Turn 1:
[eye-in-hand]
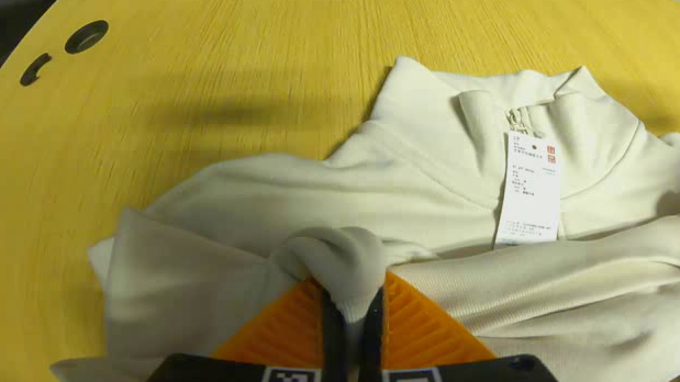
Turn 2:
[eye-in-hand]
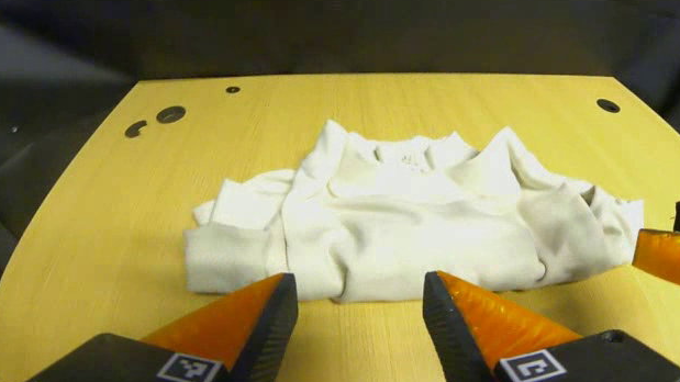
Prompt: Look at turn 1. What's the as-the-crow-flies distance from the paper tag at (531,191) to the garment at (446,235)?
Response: The paper tag at (531,191) and the garment at (446,235) sit about 62 mm from each other.

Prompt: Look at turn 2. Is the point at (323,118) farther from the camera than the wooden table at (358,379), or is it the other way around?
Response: Of the point at (323,118) and the wooden table at (358,379), the more distant from the viewpoint is the point at (323,118).

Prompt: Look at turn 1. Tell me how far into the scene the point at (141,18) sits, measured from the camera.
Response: From the lens, the point at (141,18) is about 272 mm away.

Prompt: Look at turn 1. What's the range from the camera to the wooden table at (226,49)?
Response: The z-distance from the camera to the wooden table at (226,49) is 247 mm.

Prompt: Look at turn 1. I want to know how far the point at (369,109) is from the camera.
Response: The depth of the point at (369,109) is 220 mm.

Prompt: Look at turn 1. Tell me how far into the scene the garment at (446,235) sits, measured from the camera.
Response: The estimated depth of the garment at (446,235) from the camera is 180 mm.

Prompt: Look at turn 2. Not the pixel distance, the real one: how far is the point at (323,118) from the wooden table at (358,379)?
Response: The vector from the point at (323,118) to the wooden table at (358,379) has a length of 414 mm.

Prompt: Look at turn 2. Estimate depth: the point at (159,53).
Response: The point at (159,53) lies at roughly 490 mm from the camera.

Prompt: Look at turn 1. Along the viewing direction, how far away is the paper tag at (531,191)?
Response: Seen from the camera, the paper tag at (531,191) lies at a depth of 187 mm.

